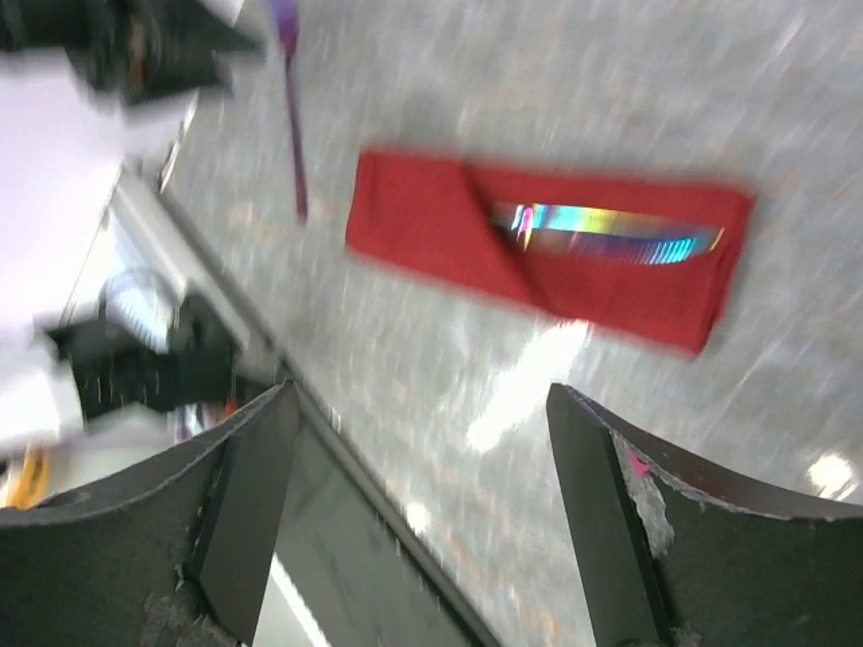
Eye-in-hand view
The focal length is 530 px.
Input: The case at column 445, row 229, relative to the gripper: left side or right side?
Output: Right
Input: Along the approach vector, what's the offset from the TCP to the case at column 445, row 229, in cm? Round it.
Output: Approx. 19 centimetres
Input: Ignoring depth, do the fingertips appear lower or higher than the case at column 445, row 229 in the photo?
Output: Lower
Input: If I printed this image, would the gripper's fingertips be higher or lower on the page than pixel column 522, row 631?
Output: Higher
